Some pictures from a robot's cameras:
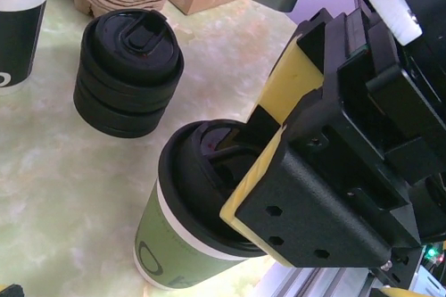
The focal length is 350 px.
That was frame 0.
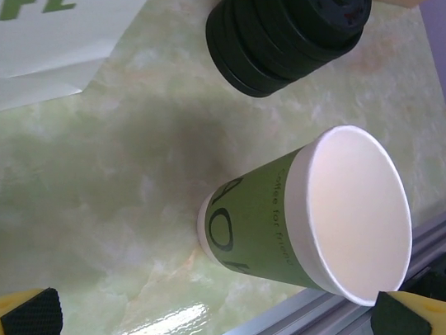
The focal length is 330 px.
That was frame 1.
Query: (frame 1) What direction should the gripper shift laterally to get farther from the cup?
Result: left
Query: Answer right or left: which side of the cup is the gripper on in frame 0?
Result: right
